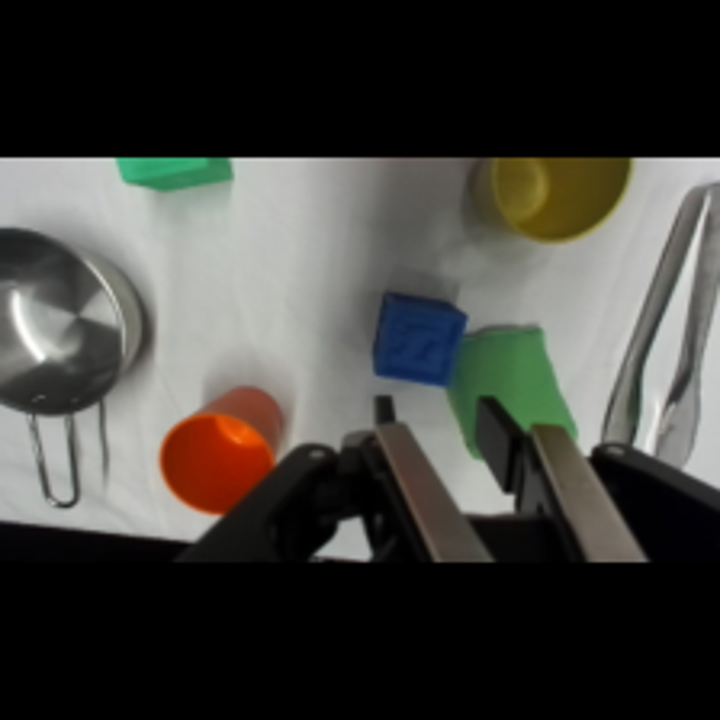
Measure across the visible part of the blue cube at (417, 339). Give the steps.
Physical size ≈ 5.8 cm
Edge pixels: (377, 333), (456, 346)
Size in pixels = √((456 − 377)² + (346 − 333)²) = 80 px
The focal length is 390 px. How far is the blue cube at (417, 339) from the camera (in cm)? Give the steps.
Depth = focal length × physical size ÷ size in pixels = 390 × 5.8 ÷ 80 = 28.3 cm
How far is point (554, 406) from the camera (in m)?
0.289
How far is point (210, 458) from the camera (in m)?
0.318
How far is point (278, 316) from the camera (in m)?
0.322
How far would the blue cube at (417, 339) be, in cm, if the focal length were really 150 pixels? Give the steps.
Depth = focal length × physical size ÷ size in pixels = 150 × 5.8 ÷ 80 = 10.9 cm
